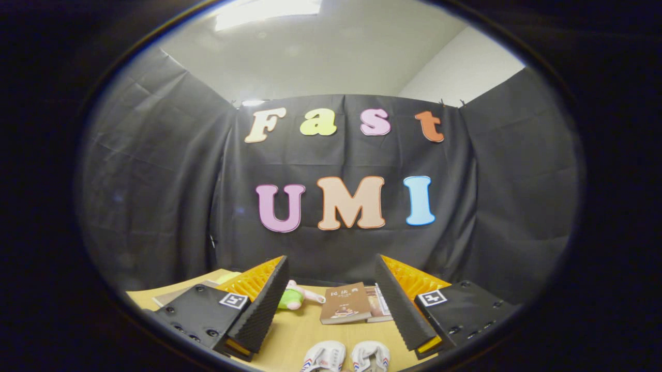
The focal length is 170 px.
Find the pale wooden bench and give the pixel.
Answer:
[300, 330]

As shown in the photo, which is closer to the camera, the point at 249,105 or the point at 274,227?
the point at 274,227

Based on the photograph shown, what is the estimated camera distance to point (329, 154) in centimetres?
98.6

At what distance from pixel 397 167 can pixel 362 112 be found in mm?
502

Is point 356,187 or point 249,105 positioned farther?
point 249,105

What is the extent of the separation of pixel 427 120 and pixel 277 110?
1.10 meters

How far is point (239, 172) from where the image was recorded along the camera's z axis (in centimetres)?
99.6

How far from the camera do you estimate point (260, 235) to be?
3.011ft

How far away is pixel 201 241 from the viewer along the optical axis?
75.6cm

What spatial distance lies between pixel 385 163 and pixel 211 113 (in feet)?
4.07

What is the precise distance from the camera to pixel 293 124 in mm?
1054

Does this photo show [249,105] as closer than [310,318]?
No

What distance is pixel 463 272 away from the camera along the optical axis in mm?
667

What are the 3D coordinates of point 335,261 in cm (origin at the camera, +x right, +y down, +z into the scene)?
(0.2, 43.5, 86.8)

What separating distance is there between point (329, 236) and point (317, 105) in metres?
1.02

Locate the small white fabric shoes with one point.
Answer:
[327, 354]

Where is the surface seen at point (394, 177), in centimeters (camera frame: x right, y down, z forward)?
(33.5, -9.8, 91.6)

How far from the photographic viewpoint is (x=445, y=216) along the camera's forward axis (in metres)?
0.80

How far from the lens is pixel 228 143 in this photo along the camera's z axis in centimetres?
101.0
